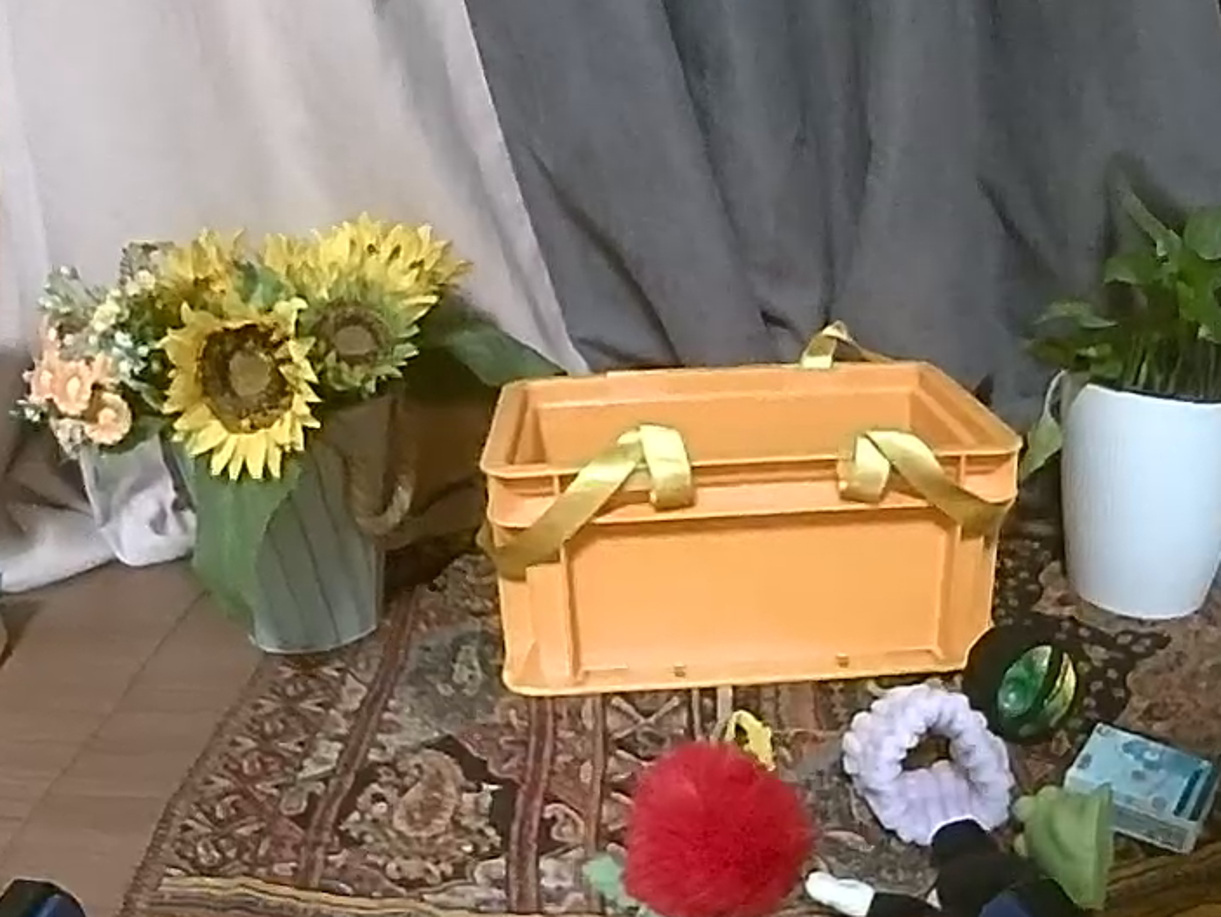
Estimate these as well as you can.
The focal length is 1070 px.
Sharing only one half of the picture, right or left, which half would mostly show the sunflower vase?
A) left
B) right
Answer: A
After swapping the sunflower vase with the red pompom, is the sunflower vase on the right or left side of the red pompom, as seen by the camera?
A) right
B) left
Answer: A
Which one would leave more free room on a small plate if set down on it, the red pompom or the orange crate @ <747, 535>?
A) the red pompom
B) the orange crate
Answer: A
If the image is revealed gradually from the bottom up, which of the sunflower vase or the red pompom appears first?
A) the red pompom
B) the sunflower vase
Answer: A
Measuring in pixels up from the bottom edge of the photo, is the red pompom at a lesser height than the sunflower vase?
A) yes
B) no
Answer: A
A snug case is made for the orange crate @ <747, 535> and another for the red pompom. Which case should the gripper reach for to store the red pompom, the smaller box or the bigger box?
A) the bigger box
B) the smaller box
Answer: B
